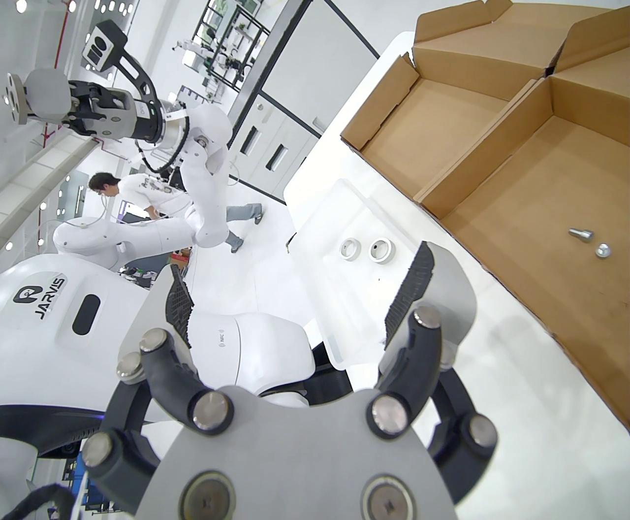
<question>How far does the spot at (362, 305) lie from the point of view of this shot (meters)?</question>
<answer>~0.450 m</answer>
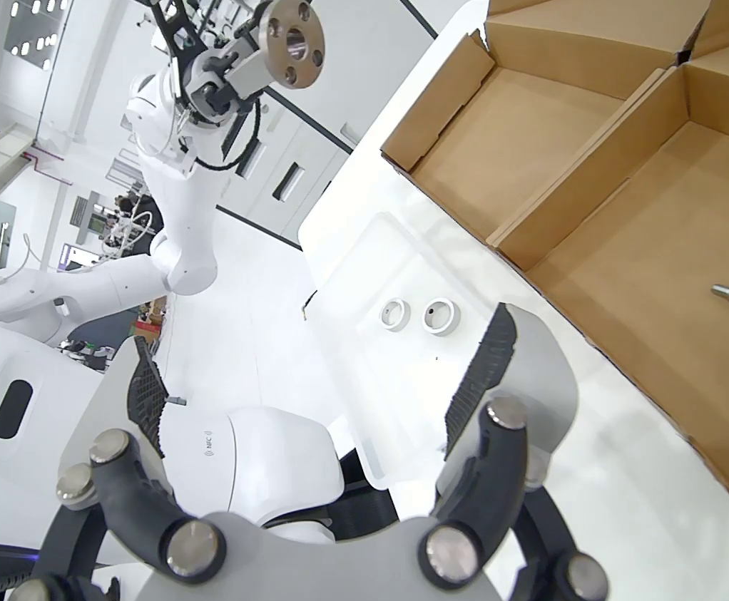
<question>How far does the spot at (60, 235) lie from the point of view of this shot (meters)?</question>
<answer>~4.932 m</answer>
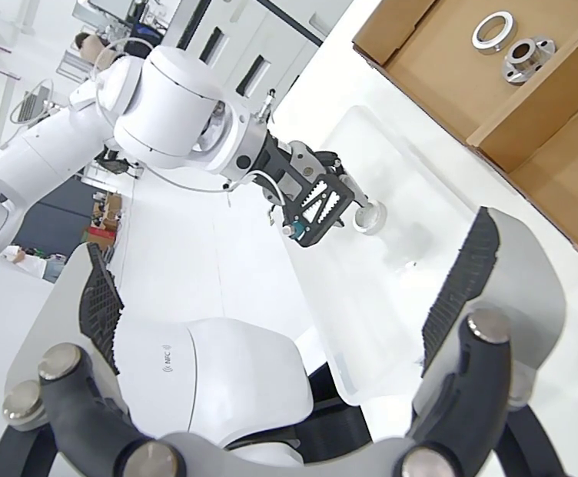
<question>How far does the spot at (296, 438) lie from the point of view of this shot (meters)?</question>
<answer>~0.541 m</answer>
